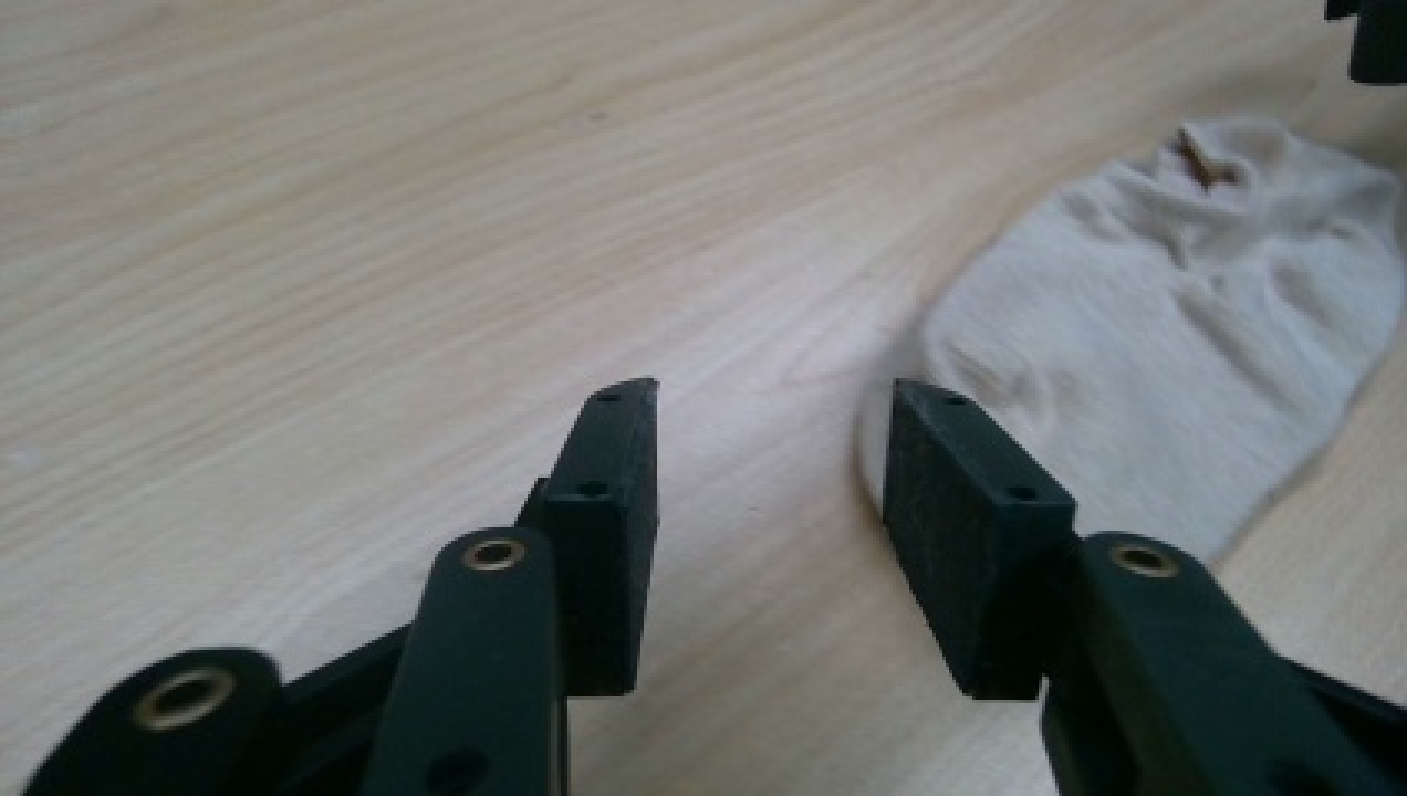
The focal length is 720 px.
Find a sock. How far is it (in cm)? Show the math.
Pixel: (1179, 333)
Opposite edges: (1019, 225), (1281, 479)
Size in the image = √((1281 - 1019)² + (479 - 225)²) = 365 px
Actual size ≈ 8.7 cm
Depth = focal length × actual size / size in the image = 720 × 8.7 / 365 = 17.2 cm
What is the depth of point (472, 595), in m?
0.064
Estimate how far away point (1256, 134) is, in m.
0.215
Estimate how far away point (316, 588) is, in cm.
13.7
